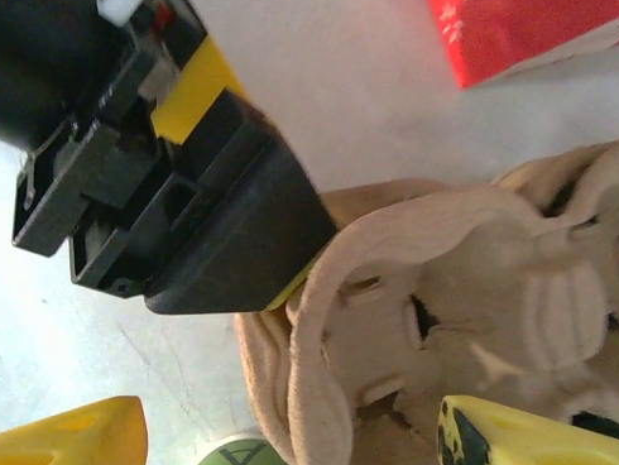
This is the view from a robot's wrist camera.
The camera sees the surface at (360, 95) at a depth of 10.6 inches.
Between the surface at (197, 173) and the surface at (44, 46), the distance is 1.9 inches.
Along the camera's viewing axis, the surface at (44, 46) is 4.6 inches out.
